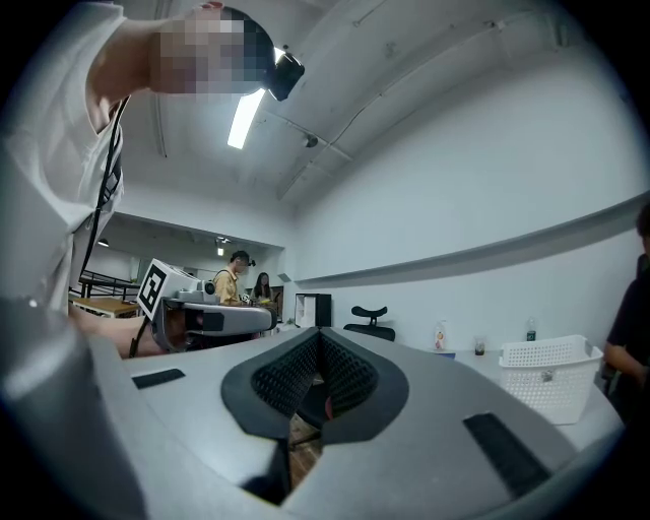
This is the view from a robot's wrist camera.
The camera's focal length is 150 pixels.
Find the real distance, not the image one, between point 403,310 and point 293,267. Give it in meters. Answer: approx. 2.09 metres
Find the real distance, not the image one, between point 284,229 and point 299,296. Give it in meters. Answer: approx. 1.49 metres
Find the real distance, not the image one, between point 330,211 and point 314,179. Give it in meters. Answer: approx. 0.76 metres
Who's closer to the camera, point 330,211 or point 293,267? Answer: point 330,211
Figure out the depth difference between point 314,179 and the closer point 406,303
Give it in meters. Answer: approx. 1.20 metres
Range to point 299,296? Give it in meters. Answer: approx. 2.08 metres
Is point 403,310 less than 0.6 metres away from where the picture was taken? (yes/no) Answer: no
